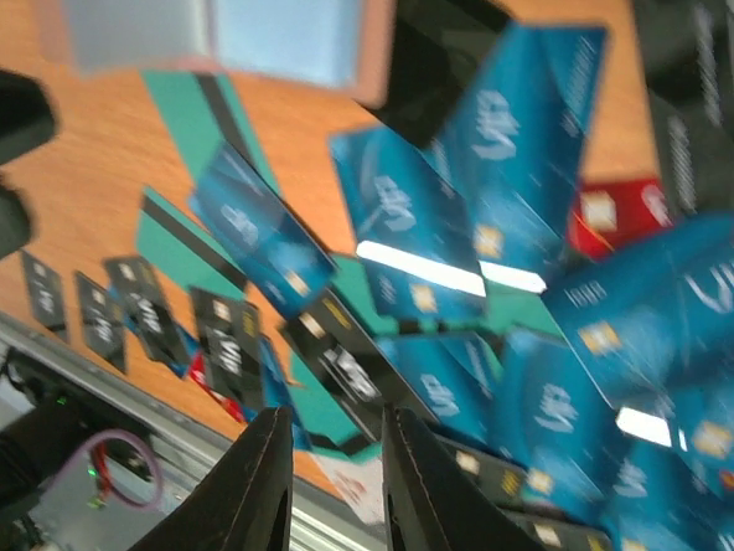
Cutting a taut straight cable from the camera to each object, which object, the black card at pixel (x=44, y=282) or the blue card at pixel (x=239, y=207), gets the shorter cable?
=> The blue card.
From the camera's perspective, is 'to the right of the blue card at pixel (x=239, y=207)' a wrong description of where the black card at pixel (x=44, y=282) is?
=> Yes.
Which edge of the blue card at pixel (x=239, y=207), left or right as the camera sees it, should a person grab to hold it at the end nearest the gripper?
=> Right.
